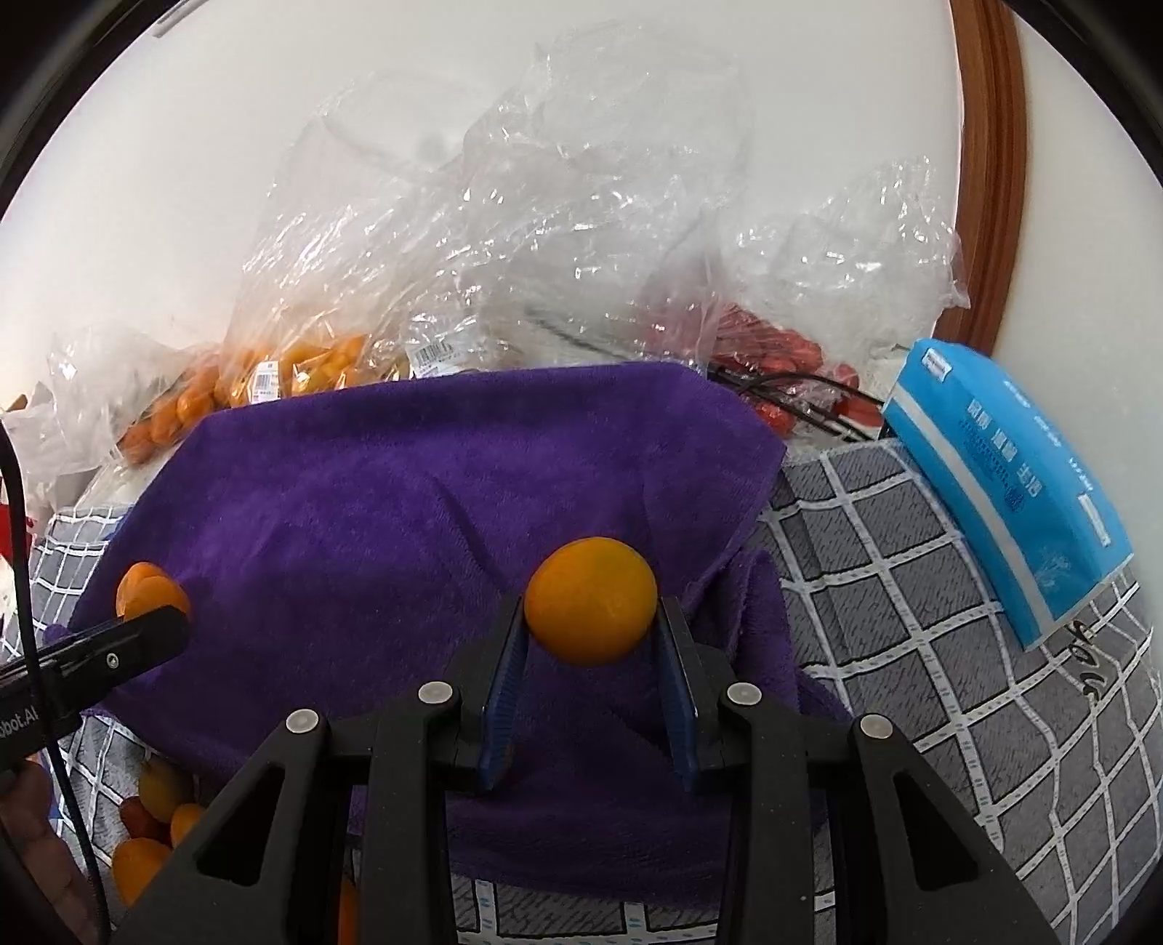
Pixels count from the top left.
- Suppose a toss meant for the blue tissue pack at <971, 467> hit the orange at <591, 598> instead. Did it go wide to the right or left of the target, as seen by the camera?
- Left
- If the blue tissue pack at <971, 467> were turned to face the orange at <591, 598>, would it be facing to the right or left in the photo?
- Left
